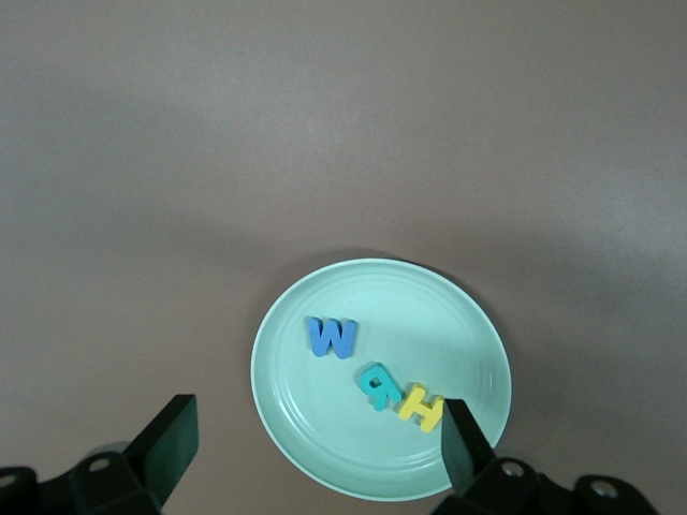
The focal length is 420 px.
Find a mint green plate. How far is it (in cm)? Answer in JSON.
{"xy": [421, 326], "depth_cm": 32.6}
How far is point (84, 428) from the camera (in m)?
0.41
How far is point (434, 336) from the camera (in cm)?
32.5
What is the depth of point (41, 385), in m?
0.41
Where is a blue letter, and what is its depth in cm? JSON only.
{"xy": [330, 335], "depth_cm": 33.4}
